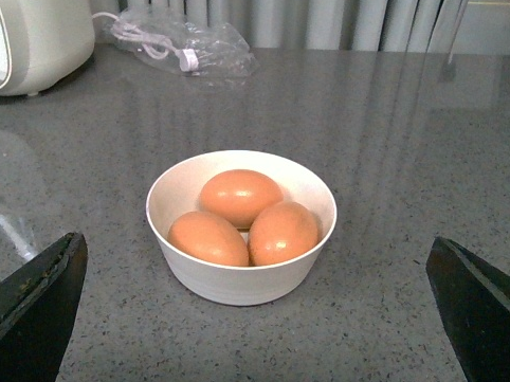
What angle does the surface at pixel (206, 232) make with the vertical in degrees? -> 81
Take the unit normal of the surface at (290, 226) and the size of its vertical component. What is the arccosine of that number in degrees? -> 11
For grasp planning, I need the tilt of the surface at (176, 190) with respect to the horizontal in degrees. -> 70
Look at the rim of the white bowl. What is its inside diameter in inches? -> 4.3
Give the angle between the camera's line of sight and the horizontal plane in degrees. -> 35
